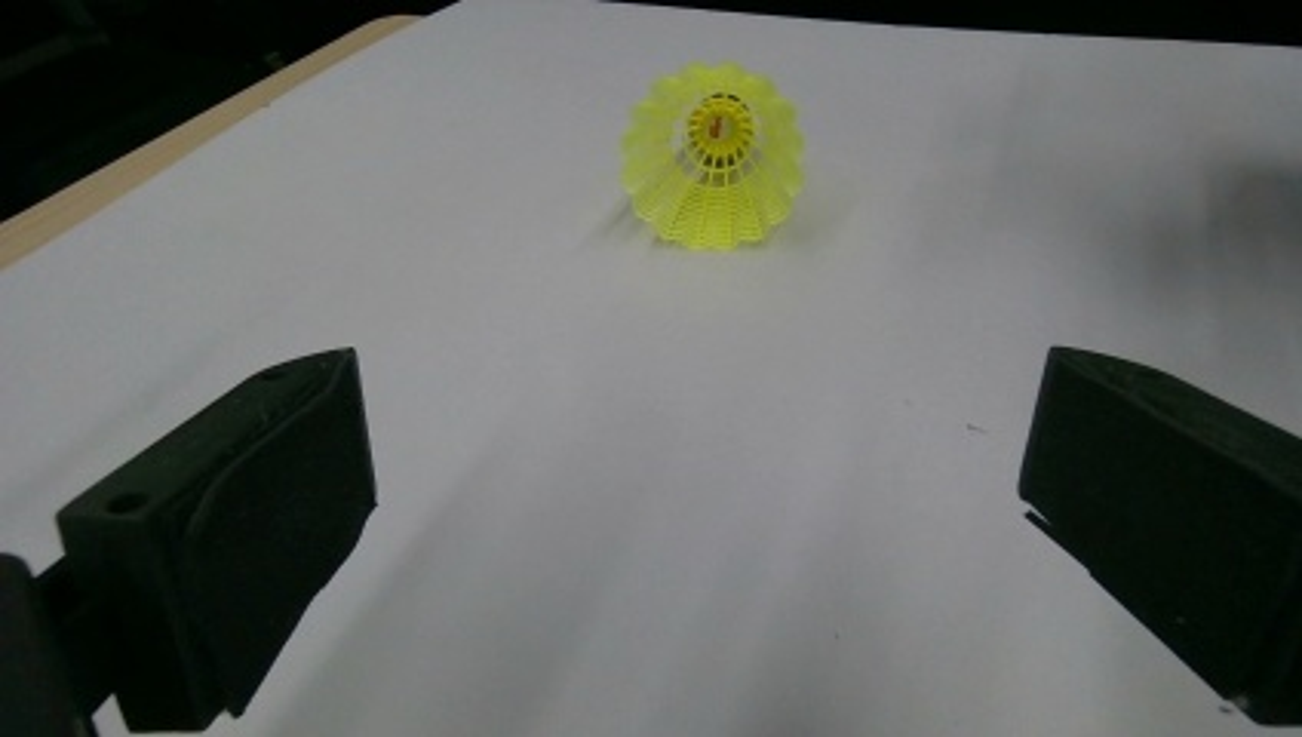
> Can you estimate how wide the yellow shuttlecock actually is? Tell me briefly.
Close to 6.3 centimetres.
